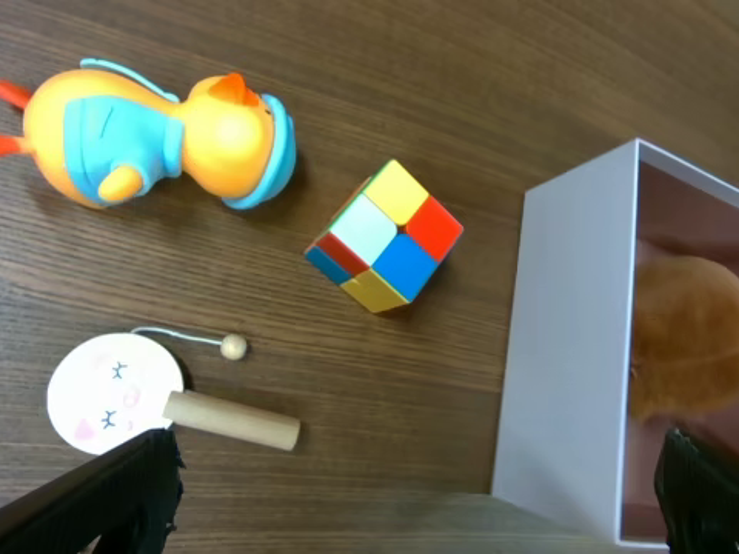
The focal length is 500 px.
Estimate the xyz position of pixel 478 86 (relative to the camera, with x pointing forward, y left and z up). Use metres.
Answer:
(0.329, -0.073, 0.128)

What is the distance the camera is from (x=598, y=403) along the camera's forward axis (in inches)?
8.49

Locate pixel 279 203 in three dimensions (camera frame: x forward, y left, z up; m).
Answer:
(0.269, 0.046, 0.038)

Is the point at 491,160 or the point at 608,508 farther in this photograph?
the point at 491,160

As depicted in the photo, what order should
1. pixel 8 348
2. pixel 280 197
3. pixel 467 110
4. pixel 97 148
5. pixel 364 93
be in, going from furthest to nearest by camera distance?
pixel 467 110, pixel 364 93, pixel 280 197, pixel 8 348, pixel 97 148

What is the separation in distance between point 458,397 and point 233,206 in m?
0.160

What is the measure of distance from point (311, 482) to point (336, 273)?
0.105 meters

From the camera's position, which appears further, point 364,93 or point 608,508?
point 364,93

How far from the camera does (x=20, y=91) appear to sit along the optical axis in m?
0.221

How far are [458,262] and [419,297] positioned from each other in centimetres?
3.5

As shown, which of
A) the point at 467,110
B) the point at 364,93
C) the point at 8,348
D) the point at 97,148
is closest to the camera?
the point at 97,148

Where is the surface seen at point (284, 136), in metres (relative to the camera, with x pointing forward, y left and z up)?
(0.227, 0.037, 0.063)

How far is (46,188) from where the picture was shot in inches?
9.18

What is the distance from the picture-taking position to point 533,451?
0.254 meters

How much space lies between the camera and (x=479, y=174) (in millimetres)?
318

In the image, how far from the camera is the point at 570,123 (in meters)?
0.354

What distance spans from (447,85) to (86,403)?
0.264 meters

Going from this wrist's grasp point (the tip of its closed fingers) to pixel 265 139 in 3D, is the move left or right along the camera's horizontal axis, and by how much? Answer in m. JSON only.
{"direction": "left", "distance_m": 0.053}

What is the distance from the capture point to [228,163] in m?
0.217

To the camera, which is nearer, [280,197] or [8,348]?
[8,348]

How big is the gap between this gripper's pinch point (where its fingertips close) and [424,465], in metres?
0.191

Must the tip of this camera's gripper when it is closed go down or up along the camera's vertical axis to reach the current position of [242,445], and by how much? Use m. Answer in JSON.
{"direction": "down", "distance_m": 0.046}

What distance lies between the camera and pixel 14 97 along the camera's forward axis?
21.9 centimetres

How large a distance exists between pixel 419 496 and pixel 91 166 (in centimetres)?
21.8

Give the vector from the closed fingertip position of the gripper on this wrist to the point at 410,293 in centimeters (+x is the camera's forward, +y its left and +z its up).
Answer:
(13.5, -1.0, 2.7)

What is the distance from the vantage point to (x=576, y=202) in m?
0.269

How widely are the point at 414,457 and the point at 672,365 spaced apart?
6.15 inches
